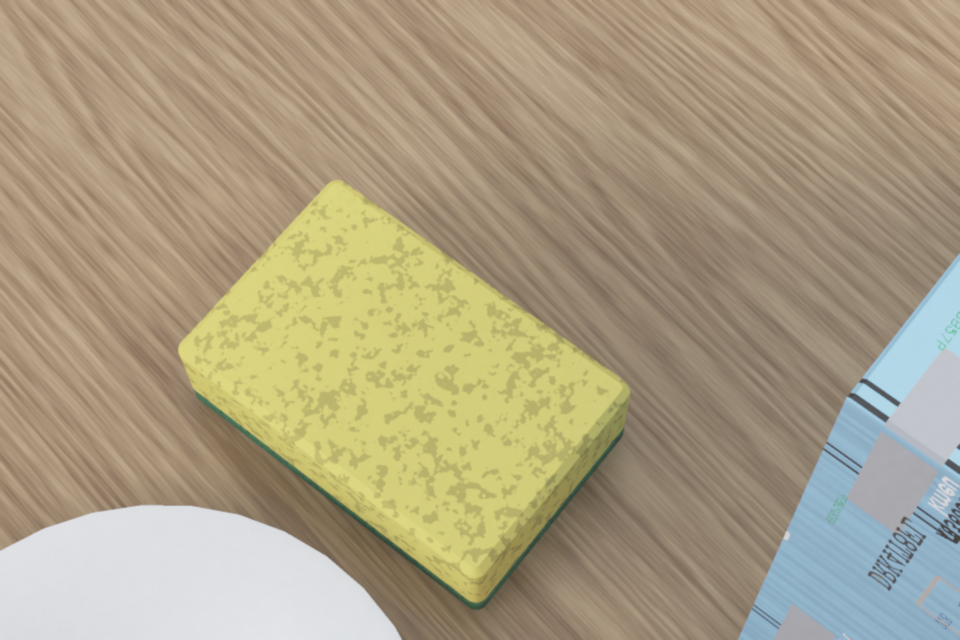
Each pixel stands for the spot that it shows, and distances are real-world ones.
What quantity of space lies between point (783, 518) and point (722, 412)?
0.033 meters

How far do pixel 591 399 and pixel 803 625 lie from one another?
10.8 cm

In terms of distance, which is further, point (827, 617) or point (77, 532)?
point (77, 532)

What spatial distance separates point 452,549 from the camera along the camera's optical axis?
0.451 meters

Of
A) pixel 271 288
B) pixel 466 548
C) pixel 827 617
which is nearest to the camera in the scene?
pixel 827 617

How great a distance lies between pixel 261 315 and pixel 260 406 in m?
0.025

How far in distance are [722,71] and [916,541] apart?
0.261 meters

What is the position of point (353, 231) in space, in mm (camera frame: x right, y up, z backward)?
(-33, 23, -486)

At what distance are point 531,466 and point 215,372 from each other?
0.272 feet

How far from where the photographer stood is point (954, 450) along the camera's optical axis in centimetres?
27.5

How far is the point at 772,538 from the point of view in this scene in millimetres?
484

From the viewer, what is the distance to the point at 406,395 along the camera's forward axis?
46.7 centimetres

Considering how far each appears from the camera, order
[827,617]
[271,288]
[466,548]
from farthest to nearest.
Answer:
[271,288] → [466,548] → [827,617]

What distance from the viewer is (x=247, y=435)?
1.622 feet

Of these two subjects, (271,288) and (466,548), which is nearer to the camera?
(466,548)

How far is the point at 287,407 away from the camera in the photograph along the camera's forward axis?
466 mm

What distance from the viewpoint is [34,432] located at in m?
0.498

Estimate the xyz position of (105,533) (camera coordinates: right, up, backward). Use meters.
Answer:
(-0.094, -0.054, -0.470)

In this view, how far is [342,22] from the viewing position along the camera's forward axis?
1.803 feet

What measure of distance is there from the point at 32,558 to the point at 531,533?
12.5cm

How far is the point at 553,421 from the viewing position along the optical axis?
46.4 centimetres

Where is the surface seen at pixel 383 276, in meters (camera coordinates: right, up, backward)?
(-0.025, 0.011, -0.480)
